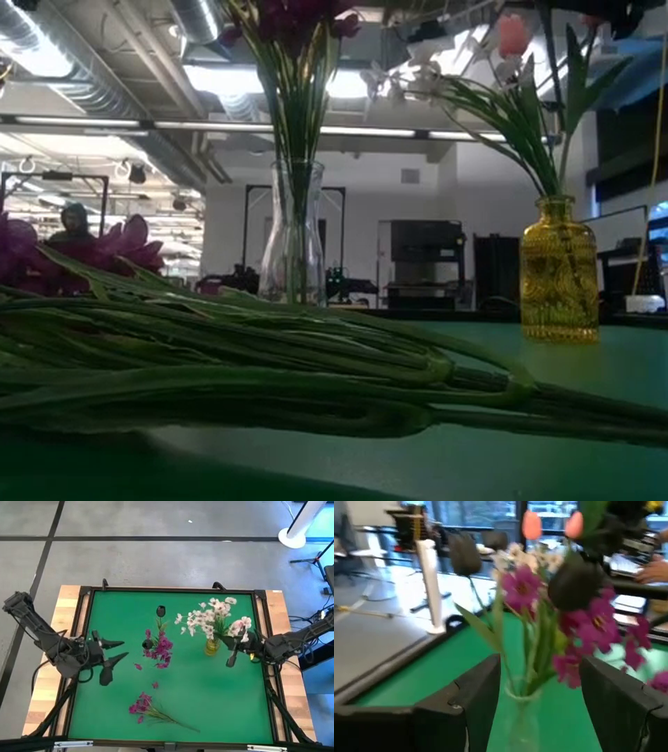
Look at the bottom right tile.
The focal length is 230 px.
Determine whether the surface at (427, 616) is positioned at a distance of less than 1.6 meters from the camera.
No.

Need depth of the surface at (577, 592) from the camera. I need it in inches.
6.0 inches.

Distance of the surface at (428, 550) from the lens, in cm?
220.3 centimeters.

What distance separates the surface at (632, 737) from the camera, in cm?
6.0 centimeters.

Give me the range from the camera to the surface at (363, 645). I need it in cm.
230.5 centimeters.

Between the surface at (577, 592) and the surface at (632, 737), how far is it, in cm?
10.9 centimeters.

